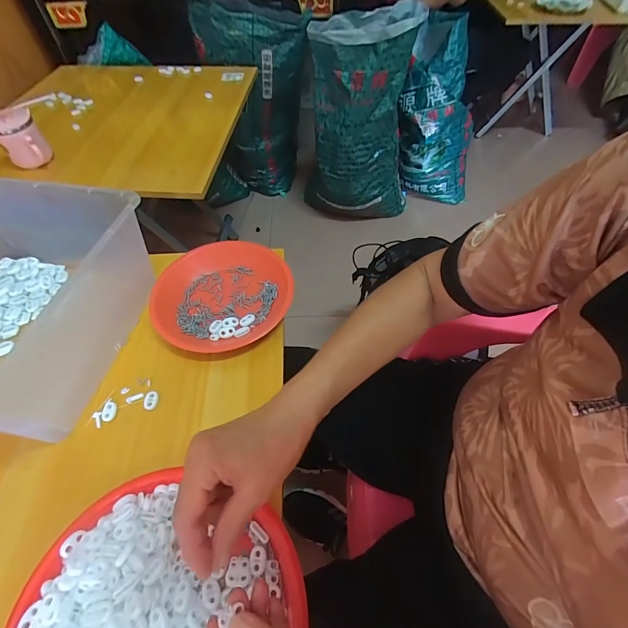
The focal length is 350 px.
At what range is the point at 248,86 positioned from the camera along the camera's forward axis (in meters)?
0.939

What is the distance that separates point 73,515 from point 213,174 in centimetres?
118.7

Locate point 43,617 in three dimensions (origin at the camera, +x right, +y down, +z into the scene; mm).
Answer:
(-219, 246, 279)

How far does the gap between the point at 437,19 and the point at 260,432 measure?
123.8 cm

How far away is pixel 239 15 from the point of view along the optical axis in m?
0.901

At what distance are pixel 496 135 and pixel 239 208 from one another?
3.671ft

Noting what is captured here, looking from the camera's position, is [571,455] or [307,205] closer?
[571,455]

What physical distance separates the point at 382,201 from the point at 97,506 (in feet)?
3.785

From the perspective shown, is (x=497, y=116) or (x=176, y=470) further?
(x=497, y=116)

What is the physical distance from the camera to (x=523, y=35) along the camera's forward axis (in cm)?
115.0

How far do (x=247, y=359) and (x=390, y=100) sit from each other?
852mm

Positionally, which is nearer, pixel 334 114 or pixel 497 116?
pixel 334 114

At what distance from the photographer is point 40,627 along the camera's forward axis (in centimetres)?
27.7

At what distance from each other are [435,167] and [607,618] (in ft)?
4.019

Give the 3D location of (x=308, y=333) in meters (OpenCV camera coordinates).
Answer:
(-0.015, 0.057, 1.018)

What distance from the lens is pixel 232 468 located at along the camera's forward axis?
0.797 ft

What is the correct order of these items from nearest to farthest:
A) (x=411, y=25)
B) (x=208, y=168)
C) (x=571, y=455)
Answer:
1. (x=571, y=455)
2. (x=411, y=25)
3. (x=208, y=168)

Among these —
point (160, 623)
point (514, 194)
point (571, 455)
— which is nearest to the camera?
point (571, 455)

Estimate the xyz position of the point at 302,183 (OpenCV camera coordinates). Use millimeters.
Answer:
(-47, -540, 1430)

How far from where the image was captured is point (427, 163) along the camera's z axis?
46.48 inches

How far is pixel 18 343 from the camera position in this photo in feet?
1.535

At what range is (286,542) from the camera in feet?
1.035

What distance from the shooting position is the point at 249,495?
24.7 centimetres
